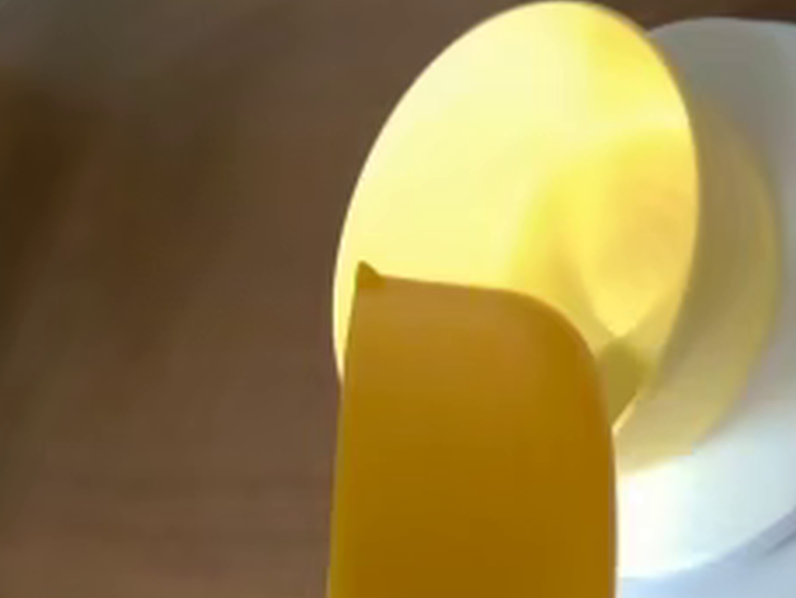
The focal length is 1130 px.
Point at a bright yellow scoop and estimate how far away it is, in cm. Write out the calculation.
Position in the image: (470, 544)
Edge pixels: (331, 530), (612, 550)
Apparent size = sqrt((612 - 331)^2 + (550 - 530)^2) = 282 px
Actual size: about 2.9 cm
Distance from the camera = focal length * actual size / apparent size = 1130 * 2.9 / 282 = 11.6 cm
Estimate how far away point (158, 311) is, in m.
0.579
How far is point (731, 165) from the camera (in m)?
0.234
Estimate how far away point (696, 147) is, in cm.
22.2
